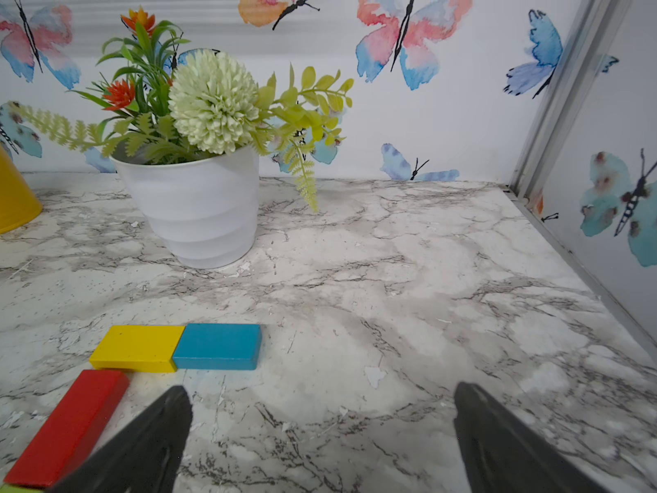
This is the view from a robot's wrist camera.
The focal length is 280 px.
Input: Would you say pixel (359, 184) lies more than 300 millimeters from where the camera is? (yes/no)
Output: Yes
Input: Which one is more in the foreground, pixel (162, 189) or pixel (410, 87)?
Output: Pixel (162, 189)
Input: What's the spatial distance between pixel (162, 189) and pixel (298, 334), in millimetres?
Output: ~155 millimeters
